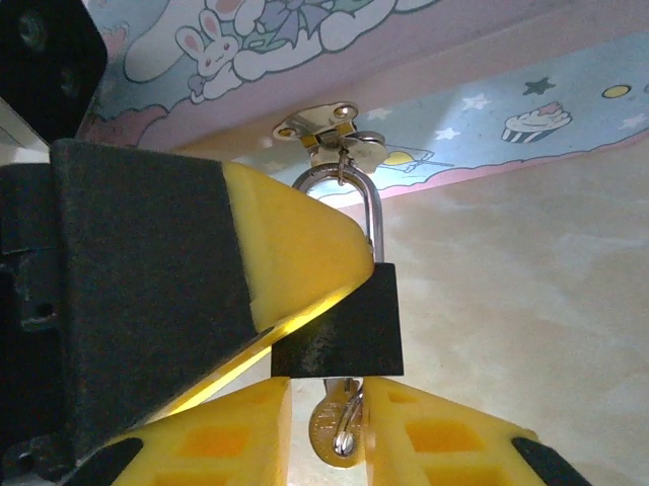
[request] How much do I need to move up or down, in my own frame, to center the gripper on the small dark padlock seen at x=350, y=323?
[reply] Up 1.5 centimeters.
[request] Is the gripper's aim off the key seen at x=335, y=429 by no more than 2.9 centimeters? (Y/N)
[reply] Y.
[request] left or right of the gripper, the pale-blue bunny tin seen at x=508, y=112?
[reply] Right.
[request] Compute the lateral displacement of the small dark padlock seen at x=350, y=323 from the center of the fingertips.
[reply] Right 0.5 centimeters.
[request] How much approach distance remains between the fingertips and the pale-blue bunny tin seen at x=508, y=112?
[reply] 3.8 centimeters.
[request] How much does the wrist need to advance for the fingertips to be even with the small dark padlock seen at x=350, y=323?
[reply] 0.8 centimeters.
